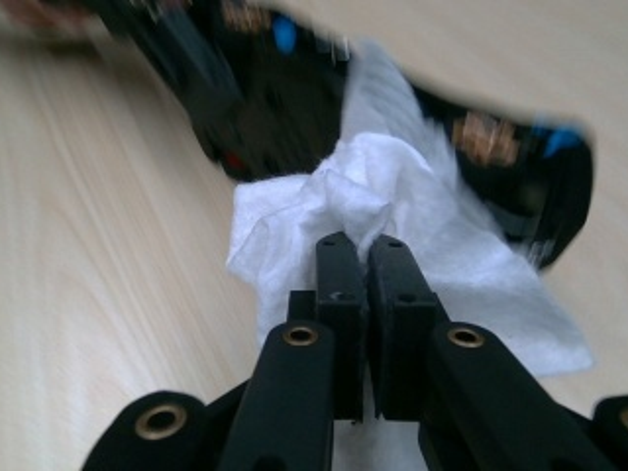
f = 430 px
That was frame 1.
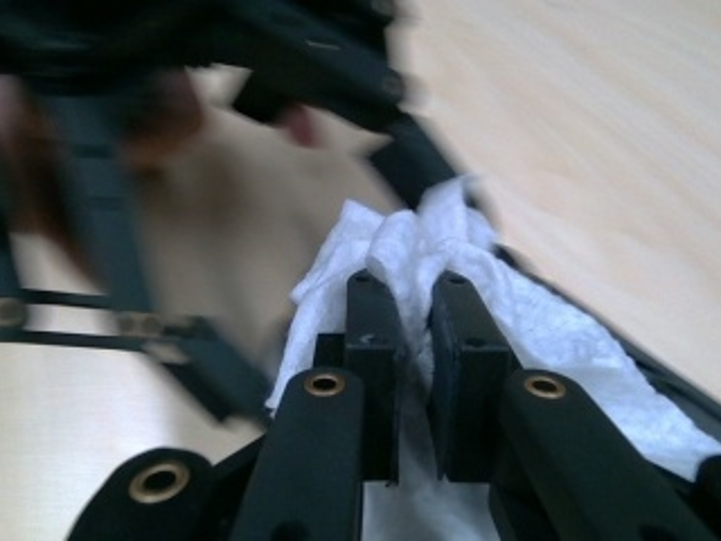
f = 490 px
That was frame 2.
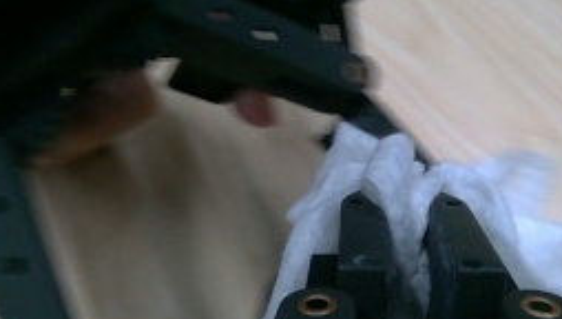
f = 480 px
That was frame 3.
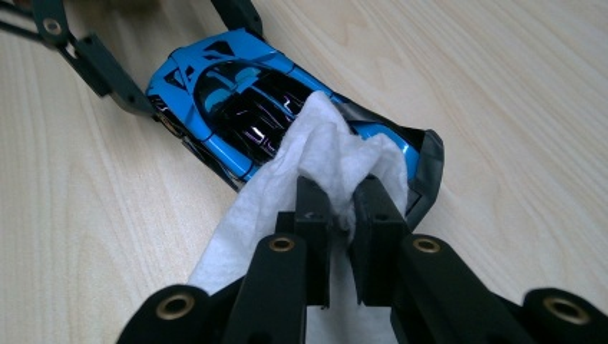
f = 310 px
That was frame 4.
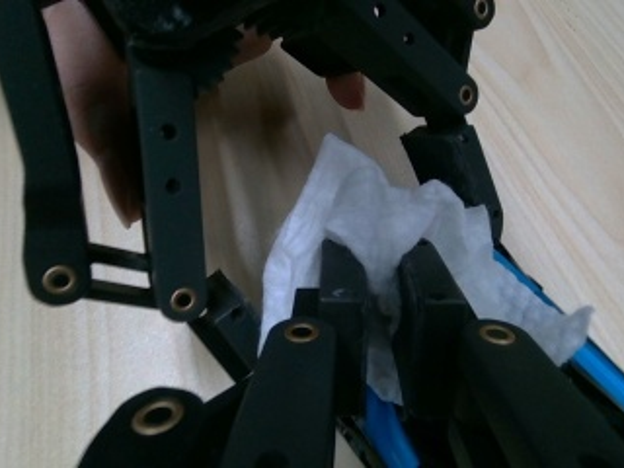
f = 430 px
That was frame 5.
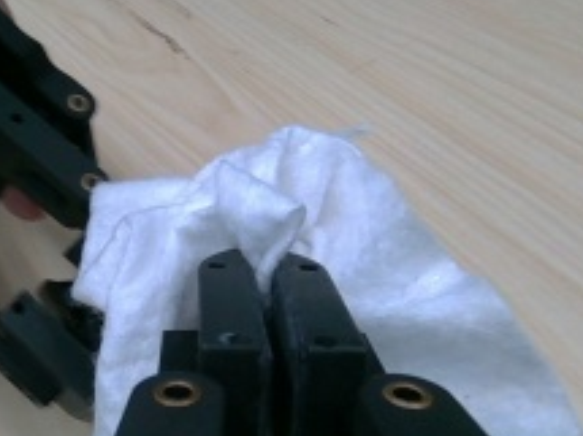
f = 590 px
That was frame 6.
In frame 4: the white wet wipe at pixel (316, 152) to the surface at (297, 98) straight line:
0.063 m.
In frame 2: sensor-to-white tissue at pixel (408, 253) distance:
0.094 m.
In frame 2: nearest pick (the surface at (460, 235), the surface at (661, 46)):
The surface at (460, 235).
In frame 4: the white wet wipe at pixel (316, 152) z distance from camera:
0.088 m.
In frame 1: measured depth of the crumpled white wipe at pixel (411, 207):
0.105 m.
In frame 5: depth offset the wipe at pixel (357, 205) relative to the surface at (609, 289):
-0.054 m.
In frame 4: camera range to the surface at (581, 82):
0.187 m.
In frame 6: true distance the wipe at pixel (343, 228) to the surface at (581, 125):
0.208 m.
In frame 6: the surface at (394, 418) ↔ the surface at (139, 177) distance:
0.198 m.
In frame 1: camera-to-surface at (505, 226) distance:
0.103 m.
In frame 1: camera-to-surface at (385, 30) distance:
0.270 m.
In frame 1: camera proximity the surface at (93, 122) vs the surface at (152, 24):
The surface at (152, 24).
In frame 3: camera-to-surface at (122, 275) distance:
0.157 m.
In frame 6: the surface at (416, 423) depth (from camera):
0.062 m.
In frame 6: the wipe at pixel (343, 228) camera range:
0.109 m.
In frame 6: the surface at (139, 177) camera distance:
0.243 m.
